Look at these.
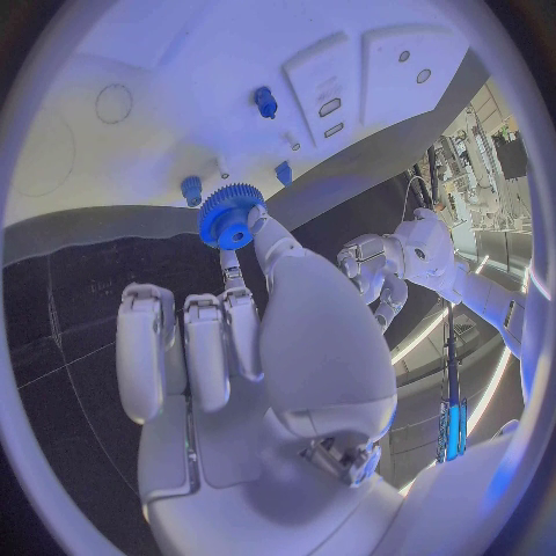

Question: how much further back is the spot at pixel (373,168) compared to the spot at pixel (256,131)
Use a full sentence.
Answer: How much farther the spot at pixel (373,168) is than the spot at pixel (256,131) from the camera: 19.5 cm.

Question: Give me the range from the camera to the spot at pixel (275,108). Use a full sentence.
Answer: The scene depth at the spot at pixel (275,108) is 8.9 cm.

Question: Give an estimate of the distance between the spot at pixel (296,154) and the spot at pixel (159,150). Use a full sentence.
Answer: The spot at pixel (296,154) and the spot at pixel (159,150) are 16.1 cm apart.

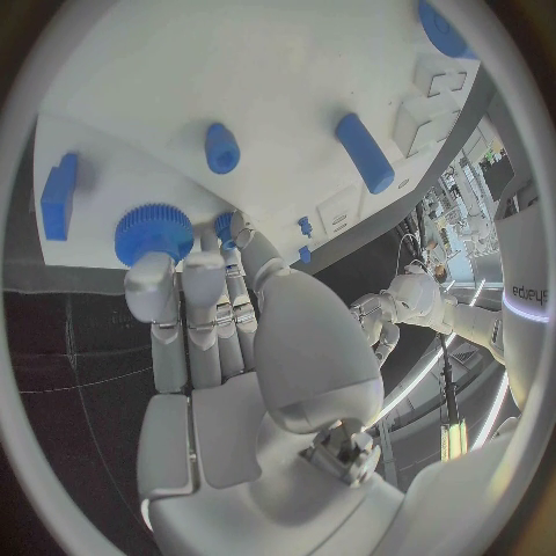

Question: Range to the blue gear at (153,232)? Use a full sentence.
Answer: From the lens, the blue gear at (153,232) is about 8.2 cm away.

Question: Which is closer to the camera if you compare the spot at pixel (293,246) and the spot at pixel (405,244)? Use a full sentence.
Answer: Between the spot at pixel (293,246) and the spot at pixel (405,244), the one closer to the camera is the spot at pixel (293,246).

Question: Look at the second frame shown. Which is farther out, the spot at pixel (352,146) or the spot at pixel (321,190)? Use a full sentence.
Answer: Depth comparison of the spot at pixel (352,146) and the spot at pixel (321,190): the farther is the spot at pixel (321,190).

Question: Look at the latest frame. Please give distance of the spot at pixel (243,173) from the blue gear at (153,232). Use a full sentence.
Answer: Going straight from the spot at pixel (243,173) to the blue gear at (153,232) covers 6.5 cm.

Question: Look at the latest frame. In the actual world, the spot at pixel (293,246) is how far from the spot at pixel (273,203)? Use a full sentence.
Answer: Measured point to point, the spot at pixel (293,246) and the spot at pixel (273,203) are 15.2 cm apart.

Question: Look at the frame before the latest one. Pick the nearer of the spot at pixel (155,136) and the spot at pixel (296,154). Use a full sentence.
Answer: From the camera's viewpoint, the closer of the spot at pixel (155,136) and the spot at pixel (296,154) is the spot at pixel (155,136).

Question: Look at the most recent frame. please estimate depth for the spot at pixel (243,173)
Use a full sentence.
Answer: From the look of it, the spot at pixel (243,173) is 7.9 cm from the camera.

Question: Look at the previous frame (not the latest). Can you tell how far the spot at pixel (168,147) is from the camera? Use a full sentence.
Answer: The image puts the spot at pixel (168,147) at a depth of 9.0 cm.

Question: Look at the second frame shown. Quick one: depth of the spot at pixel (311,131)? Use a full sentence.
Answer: The scene depth at the spot at pixel (311,131) is 6.8 cm.

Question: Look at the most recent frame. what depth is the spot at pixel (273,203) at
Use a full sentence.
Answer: The distance between the lens and the spot at pixel (273,203) is 11.7 cm.

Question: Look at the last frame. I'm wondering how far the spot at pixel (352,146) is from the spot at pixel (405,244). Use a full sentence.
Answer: Measured point to point, the spot at pixel (405,244) and the spot at pixel (352,146) are 86.1 cm apart.

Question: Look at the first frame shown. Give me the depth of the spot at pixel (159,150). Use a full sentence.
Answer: The spot at pixel (159,150) sits 8.6 cm from the camera.

